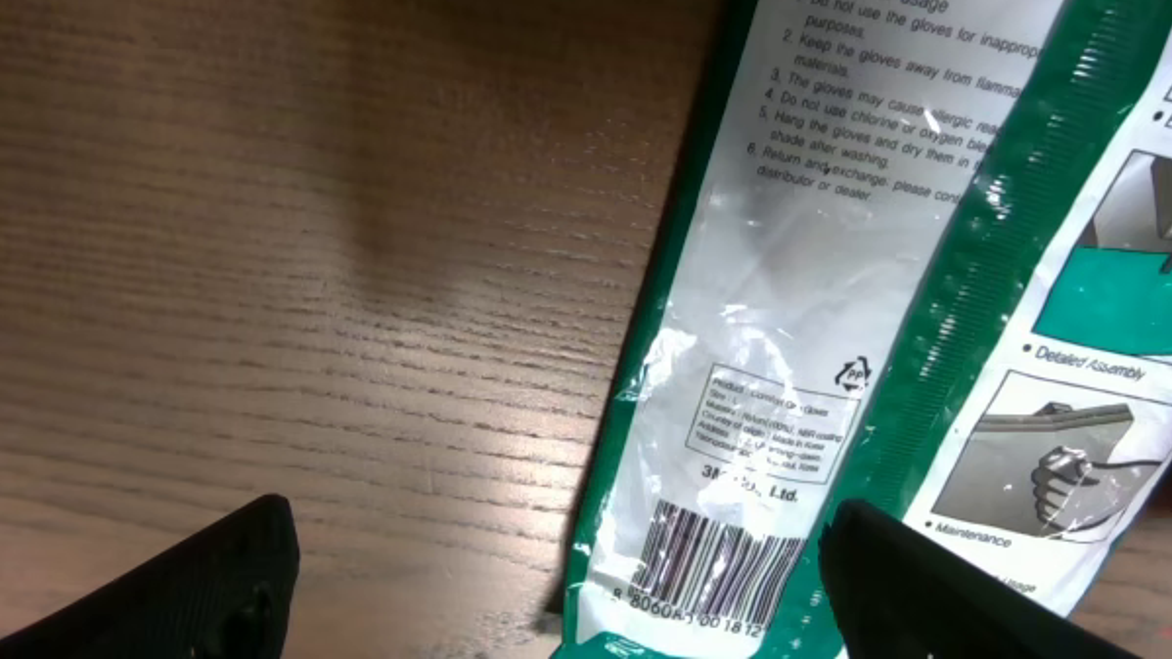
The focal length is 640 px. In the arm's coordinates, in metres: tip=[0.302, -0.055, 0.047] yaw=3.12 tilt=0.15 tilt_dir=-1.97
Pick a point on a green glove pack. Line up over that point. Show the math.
Green glove pack: at (846, 307)
Where the gripper would land: (539, 382)
Error right in the image ≈ 0.063 m
Error up in the image ≈ 0.021 m
Image right, in the arm's axes = (cos(yaw), sin(yaw)) = (cos(3.12), sin(3.12)) = (-1.000, 0.022)
Image up, in the arm's axes = (-sin(yaw), cos(yaw)) = (-0.022, -1.000)
Move = error right × image right + error up × image up = 0.063 × (-1.000, 0.022) + 0.021 × (-0.022, -1.000) = (-0.063, -0.020) m
New position = tip + move = (0.302, -0.055) + (-0.063, -0.020) = (0.239, -0.075) m
Length of the move = √((-0.063)² + (-0.020)²) = 0.066 m
Already lined up (within 0.02 m)? 0.066 ≥ 0.02, so no
